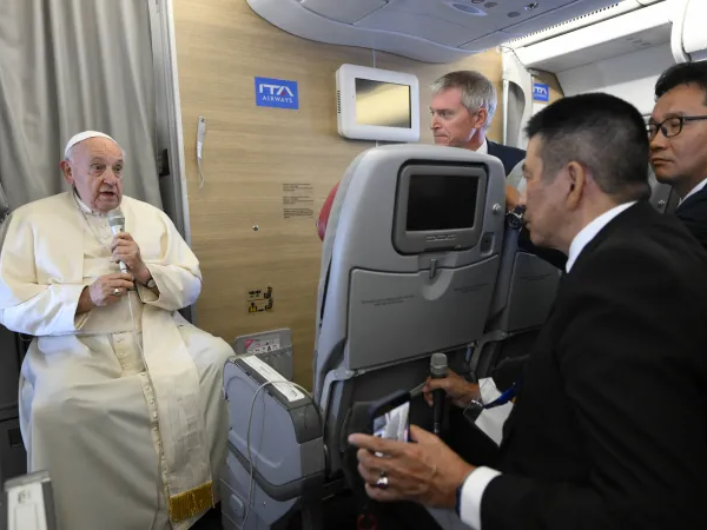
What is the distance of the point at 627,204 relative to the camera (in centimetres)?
99

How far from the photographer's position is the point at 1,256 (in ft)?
7.53

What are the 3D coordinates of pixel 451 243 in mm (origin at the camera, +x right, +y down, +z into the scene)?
(322, -71, 1578)

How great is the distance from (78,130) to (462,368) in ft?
7.88

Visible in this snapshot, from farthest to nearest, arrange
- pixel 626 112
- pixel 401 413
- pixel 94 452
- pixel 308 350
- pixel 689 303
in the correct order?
pixel 308 350 > pixel 94 452 > pixel 401 413 > pixel 626 112 > pixel 689 303

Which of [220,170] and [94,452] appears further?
[220,170]

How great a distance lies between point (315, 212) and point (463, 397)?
2.06m

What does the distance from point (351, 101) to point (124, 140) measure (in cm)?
150

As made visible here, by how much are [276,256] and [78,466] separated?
5.46 ft

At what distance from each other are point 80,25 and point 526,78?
3565mm

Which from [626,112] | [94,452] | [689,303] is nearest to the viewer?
[689,303]

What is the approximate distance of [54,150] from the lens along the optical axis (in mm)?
2690

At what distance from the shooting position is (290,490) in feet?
4.94

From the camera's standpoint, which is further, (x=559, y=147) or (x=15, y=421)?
(x=15, y=421)

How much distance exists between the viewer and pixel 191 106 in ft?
9.57

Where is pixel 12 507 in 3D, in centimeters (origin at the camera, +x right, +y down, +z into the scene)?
(-47, 34, 69)

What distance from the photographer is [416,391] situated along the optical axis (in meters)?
1.71

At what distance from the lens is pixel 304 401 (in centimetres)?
153

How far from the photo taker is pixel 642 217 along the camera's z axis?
0.94 metres

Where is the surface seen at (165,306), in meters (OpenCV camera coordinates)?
(-0.96, 0.21, 2.51)

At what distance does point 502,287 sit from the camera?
1899mm

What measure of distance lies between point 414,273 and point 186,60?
2.17 m

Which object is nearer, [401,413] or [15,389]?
[401,413]
